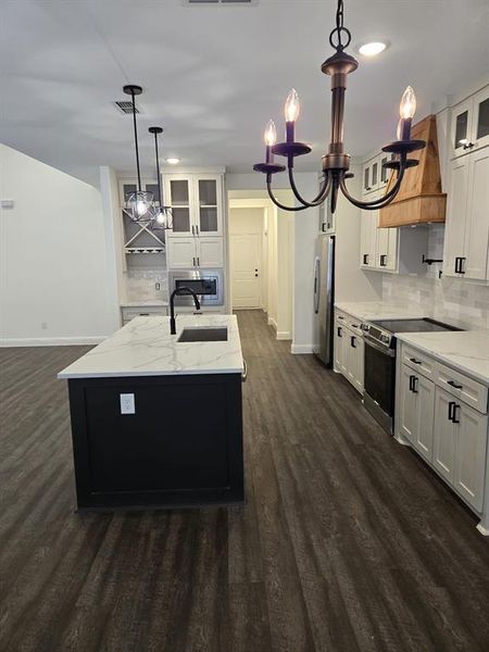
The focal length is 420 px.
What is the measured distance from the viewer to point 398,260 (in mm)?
4223

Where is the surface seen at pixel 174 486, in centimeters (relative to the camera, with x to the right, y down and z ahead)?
(-44, 100, 264)

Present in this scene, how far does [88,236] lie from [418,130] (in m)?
5.28

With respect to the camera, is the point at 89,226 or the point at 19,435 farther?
the point at 89,226

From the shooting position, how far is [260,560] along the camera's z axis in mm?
2193

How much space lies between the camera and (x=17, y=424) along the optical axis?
13.1ft

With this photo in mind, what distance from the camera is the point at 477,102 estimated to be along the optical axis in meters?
2.89

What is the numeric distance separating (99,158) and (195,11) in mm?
3451

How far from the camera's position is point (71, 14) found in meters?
2.03

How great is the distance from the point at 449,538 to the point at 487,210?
2055 mm

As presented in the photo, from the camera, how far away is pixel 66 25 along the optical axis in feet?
6.95

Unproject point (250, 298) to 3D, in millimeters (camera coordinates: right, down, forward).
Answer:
(159, -738, 11312)

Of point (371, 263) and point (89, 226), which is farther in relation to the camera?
point (89, 226)

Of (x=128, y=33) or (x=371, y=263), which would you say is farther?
(x=371, y=263)

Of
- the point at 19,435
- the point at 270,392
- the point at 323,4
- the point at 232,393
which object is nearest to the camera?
the point at 323,4

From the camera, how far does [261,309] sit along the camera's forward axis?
11.2 meters

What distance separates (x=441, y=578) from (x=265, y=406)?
94.6 inches

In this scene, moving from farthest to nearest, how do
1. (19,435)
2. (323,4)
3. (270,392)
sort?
(270,392)
(19,435)
(323,4)

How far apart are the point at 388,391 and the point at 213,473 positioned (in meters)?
1.72

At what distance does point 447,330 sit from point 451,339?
20.1 inches

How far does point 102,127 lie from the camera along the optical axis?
382cm

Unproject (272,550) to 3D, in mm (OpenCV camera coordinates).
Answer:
(148, 1196, 2264)

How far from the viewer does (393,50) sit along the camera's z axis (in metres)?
2.42
